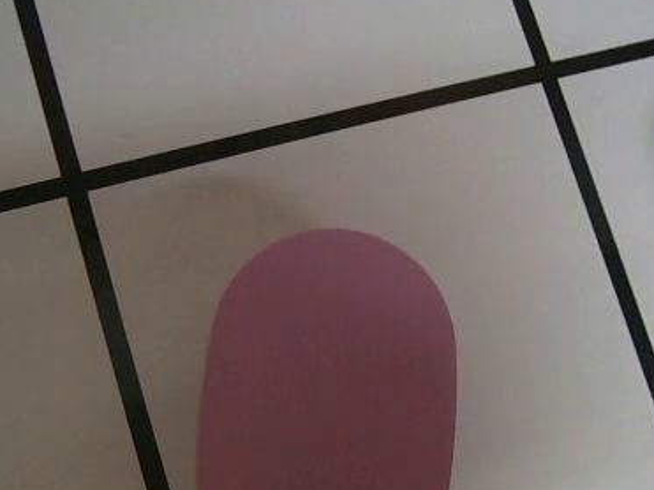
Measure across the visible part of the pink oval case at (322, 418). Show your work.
Actual span ≈ 3.9 cm
Endpoints: (202, 407), (453, 430)
Span in pixels = √((453 - 202)² + (430 - 407)²) = 252 px
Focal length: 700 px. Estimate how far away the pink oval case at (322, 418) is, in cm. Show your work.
Distance = focal length × actual span / span in pixels = 700 × 3.9 / 252 = 10.8 cm
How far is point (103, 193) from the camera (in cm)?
13.1
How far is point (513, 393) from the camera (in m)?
0.14
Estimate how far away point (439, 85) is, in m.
0.14
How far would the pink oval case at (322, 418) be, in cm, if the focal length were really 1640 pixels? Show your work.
Distance = focal length × actual span / span in pixels = 1640 × 3.9 / 252 = 25.4 cm
